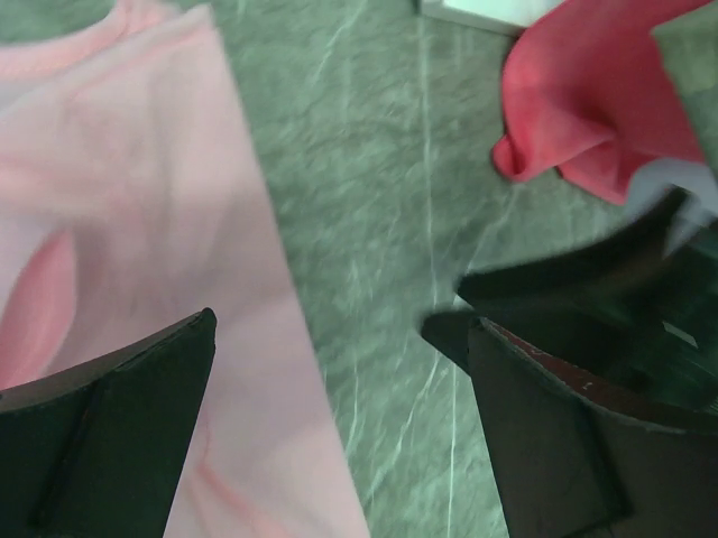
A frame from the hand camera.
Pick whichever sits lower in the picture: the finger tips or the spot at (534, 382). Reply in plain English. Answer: The spot at (534, 382) is lower in the picture.
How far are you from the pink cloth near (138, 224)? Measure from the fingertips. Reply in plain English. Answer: The straight-line distance between the gripper tips and the pink cloth near (138, 224) is 0.118m.
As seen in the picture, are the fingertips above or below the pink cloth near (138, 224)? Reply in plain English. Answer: In the picture, the fingertips are below the pink cloth near (138, 224).
